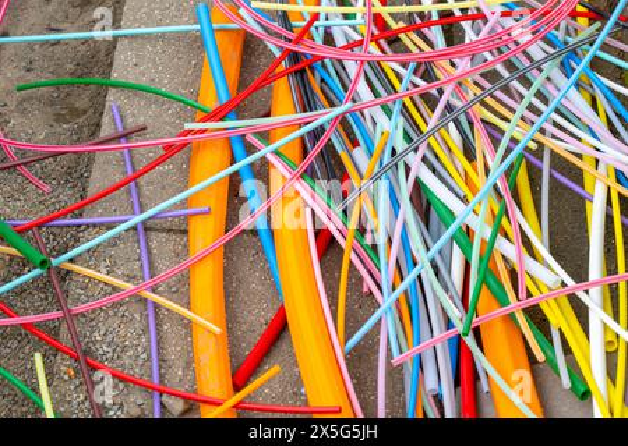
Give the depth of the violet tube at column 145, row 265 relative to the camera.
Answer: 199.5 cm
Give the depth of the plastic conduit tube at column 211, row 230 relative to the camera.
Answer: 198.4 cm
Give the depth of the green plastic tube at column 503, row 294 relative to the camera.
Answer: 184.5 cm
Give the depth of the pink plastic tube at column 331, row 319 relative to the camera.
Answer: 187.0 cm
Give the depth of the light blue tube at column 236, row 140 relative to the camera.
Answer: 202.6 cm
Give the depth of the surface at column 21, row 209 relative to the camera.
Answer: 215.4 cm
